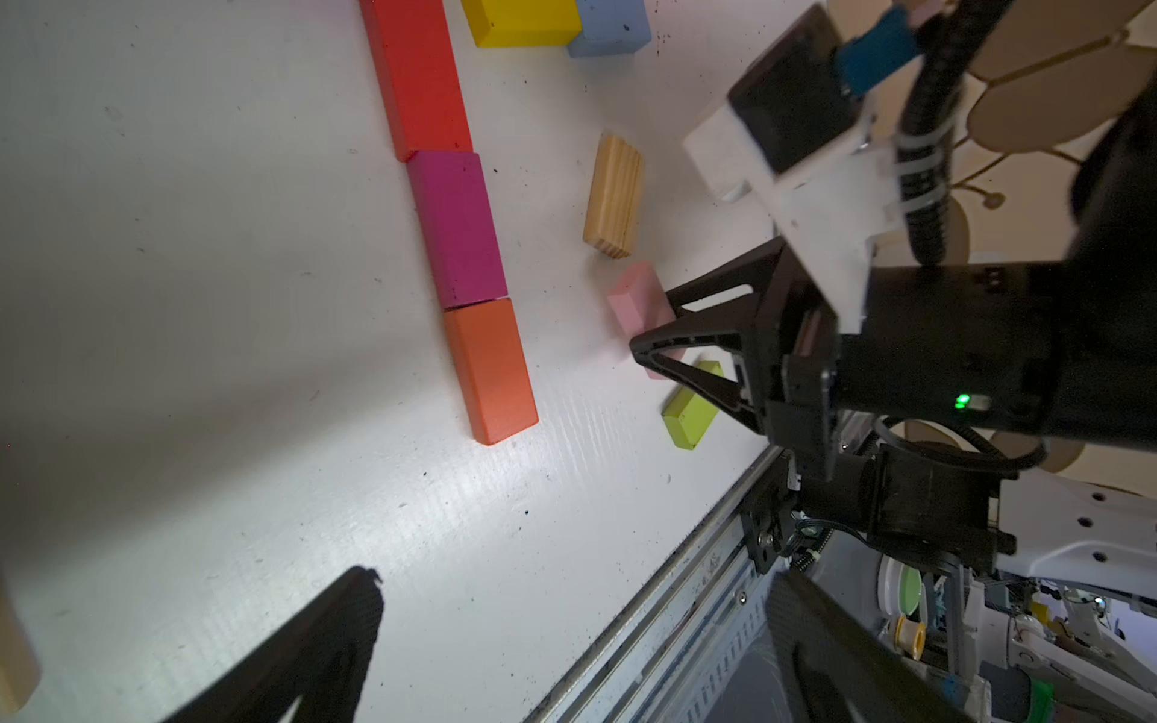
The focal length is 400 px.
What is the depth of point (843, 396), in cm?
17.5
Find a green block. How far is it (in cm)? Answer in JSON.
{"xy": [689, 415], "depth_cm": 27.5}
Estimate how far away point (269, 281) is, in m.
0.143
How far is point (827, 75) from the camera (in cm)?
11.4
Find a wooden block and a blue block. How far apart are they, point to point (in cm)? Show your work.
Wooden block: pixel (484, 340), depth ~ 18.2 cm
Blue block: pixel (616, 28), depth ~ 23.1 cm
Difference across the image ~ 18.1 cm
Depth difference = 23.1 - 18.2 = 4.9 cm
Straight-line distance = sqrt(difference across the image**2 + depth difference**2) = sqrt(18.1**2 + 4.9**2) = 18.8 cm
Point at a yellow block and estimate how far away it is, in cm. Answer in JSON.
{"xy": [508, 23], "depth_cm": 18.9}
